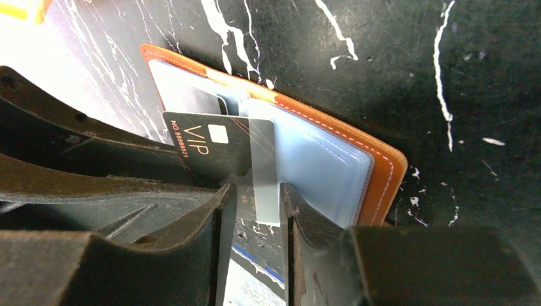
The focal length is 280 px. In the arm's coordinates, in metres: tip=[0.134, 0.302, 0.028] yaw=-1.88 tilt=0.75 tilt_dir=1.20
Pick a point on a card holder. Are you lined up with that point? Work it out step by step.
Card holder: at (389, 159)
Going straight down, the gripper lands at: (264, 181)
Offset right in the picture ≈ 0.053 m
Offset up in the picture ≈ 0.055 m
Picture right, in the arm's axes = (cos(yaw), sin(yaw)) = (cos(-1.88), sin(-1.88)) = (-0.304, -0.953)
Picture up, in the arm's axes = (-sin(yaw), cos(yaw)) = (0.953, -0.304)
Move = offset right × picture right + offset up × picture up = 0.053 × (-0.304, -0.953) + 0.055 × (0.953, -0.304) = (0.036, -0.067) m
New position = tip + move = (0.134, 0.302) + (0.036, -0.067) = (0.170, 0.235) m
Length of the move = √(0.036² + (-0.067)²) = 0.076 m
Lined up (within 0.02 m)? 0.076 ≥ 0.02, so no
